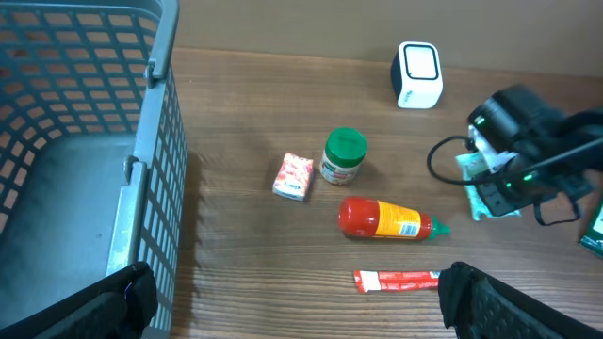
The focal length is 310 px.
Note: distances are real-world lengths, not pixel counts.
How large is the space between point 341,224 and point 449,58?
0.548 m

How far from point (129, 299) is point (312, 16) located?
680 mm

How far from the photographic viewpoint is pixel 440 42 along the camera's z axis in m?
0.711

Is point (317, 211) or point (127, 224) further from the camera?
point (317, 211)

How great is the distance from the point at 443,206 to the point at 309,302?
0.293 metres

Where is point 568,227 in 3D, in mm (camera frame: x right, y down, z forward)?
(483, 104, 547)

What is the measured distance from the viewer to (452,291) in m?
0.093

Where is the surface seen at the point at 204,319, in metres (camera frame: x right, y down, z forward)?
(-0.132, 0.204, 0.413)

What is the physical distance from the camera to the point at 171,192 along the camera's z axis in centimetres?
35.2

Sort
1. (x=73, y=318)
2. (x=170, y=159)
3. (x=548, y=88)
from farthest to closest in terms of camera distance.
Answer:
(x=548, y=88), (x=170, y=159), (x=73, y=318)

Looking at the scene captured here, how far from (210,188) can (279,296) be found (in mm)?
210

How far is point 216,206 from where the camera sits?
0.503 m

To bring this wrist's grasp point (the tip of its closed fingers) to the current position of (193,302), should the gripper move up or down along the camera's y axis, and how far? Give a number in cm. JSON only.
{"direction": "down", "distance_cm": 15.1}

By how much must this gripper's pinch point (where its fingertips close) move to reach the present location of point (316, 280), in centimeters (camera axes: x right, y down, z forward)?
(2.2, 13.1, 36.0)

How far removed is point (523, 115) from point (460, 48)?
1.536 feet

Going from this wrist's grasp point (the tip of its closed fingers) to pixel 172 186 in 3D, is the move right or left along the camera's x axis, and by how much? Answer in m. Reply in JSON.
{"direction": "left", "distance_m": 0.155}

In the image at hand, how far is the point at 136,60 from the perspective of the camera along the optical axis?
0.411 metres

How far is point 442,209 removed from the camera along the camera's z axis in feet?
1.776

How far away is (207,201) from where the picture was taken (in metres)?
0.506

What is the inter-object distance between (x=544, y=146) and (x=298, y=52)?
547 mm

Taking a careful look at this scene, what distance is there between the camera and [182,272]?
44.2 centimetres

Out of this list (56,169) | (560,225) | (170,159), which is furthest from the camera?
(560,225)

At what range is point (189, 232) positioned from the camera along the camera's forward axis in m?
0.475

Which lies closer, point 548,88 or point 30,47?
point 30,47

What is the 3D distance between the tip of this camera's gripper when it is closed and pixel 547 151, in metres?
0.347

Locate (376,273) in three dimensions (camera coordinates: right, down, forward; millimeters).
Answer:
(113, 157, 462)
